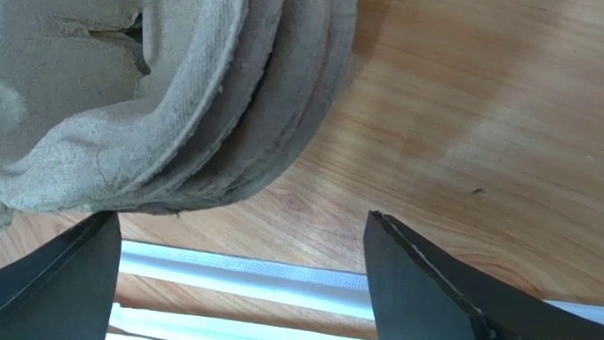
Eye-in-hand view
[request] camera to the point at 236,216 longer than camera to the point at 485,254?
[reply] Yes
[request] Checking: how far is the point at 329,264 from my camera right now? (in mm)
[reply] 176
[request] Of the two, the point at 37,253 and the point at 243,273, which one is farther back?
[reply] point at 243,273
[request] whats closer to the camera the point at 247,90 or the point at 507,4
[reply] point at 247,90
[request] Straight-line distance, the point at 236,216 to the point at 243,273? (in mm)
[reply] 20
